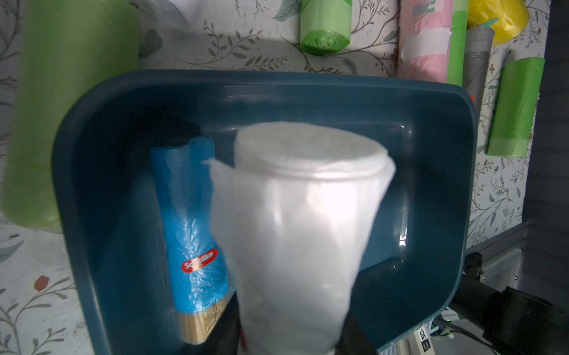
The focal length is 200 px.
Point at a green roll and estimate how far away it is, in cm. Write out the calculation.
Location: (324, 15)
Opposite edges: (300, 27), (351, 27)
Apparent size = 351 - 300 = 51 px
Real size ≈ 4.5 cm
Distance = focal length * real size / apparent size = 200 * 4.5 / 51 = 17.6 cm
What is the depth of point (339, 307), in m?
0.062
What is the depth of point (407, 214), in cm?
28.5
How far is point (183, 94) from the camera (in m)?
0.120
